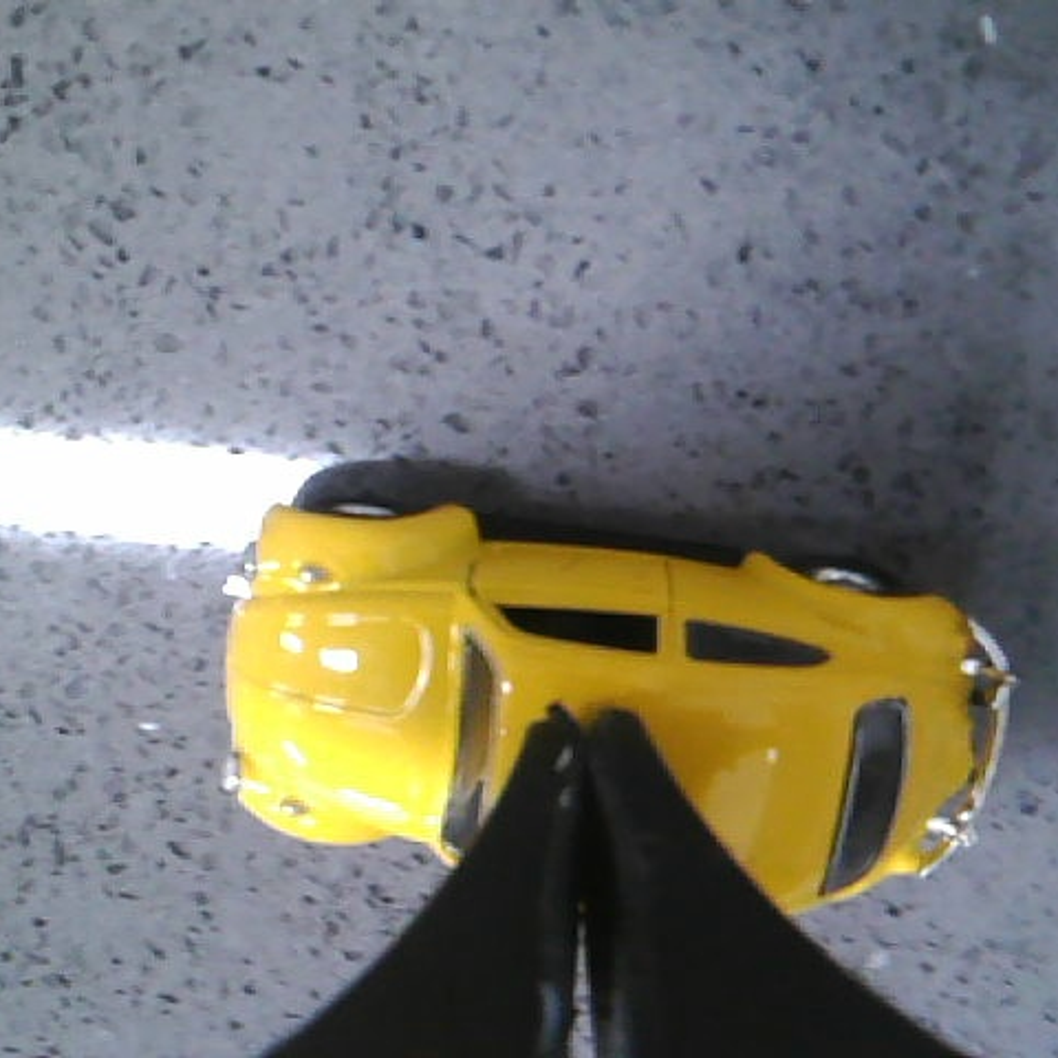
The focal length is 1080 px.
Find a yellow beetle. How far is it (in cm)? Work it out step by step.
Pixel: (823, 715)
Edge pixels: (227, 649), (994, 764)
Span in the image = √((994 − 227)² + (764 − 649)²) = 776 px
Physical span ≈ 10.1 cm
Distance from the camera = focal length × physical span ÷ span in the image = 1080 × 10.1 ÷ 776 = 14.1 cm
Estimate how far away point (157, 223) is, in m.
0.151
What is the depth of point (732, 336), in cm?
15.2
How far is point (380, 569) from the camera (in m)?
0.136
